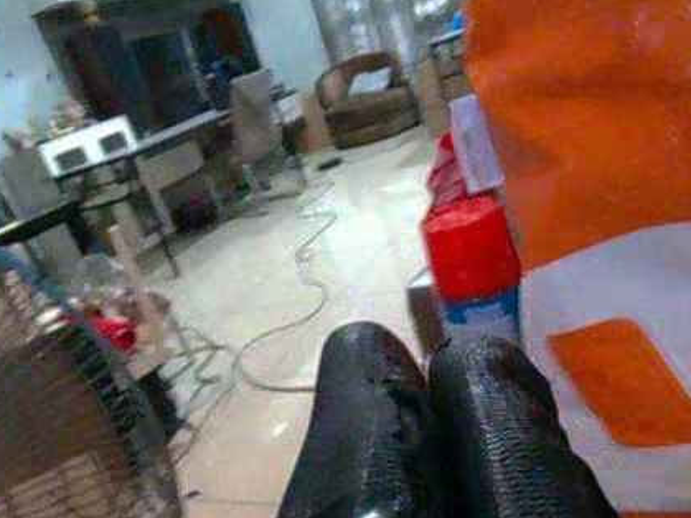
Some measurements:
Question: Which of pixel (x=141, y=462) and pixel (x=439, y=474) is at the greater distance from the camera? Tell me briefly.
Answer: Of the two, pixel (x=141, y=462) and pixel (x=439, y=474), the farther is pixel (x=141, y=462).

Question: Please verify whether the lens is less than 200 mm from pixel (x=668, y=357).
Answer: no

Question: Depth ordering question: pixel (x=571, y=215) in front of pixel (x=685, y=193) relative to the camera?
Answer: no

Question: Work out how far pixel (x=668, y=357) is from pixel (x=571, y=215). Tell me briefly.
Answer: Straight-line distance, pixel (x=668, y=357) to pixel (x=571, y=215): 69 mm.

